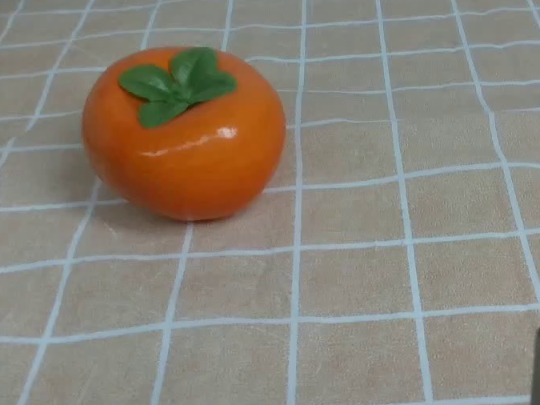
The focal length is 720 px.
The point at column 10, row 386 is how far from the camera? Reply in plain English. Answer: From where the picture was taken, the point at column 10, row 386 is about 28.0 cm away.
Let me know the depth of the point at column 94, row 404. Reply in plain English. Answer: The distance from the camera to the point at column 94, row 404 comes out to 26.8 cm.
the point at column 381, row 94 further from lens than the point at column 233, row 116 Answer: Yep.
